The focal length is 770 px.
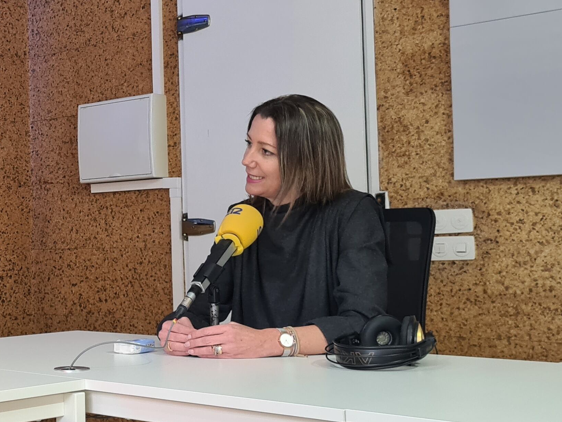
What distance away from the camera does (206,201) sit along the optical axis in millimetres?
3468

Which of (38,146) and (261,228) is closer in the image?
(261,228)

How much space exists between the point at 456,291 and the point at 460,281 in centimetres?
4

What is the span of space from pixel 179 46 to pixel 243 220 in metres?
1.97

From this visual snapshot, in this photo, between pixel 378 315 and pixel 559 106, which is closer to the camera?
pixel 378 315

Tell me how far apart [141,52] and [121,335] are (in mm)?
1870

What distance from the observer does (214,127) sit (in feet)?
11.3

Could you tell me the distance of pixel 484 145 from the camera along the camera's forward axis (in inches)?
106

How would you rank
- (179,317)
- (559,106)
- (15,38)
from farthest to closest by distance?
(15,38)
(559,106)
(179,317)

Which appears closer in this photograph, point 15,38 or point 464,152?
point 464,152

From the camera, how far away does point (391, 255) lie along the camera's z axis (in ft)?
6.78

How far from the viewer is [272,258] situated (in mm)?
2050

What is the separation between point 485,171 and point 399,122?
0.40m

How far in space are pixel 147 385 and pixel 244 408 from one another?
0.81ft

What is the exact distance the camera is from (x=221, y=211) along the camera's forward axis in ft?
11.2

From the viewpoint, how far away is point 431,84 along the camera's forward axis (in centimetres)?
285

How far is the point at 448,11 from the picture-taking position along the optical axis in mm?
2813

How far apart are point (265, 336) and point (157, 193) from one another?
207 cm

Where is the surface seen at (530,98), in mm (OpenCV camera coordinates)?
(844, -380, 2603)

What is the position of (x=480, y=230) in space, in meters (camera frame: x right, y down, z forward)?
(0.71, 0.07, 2.73)

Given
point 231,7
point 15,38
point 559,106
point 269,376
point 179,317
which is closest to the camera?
point 269,376

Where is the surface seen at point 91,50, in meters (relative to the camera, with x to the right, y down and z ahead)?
(-0.97, -0.82, 3.95)

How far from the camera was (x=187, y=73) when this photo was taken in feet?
11.7
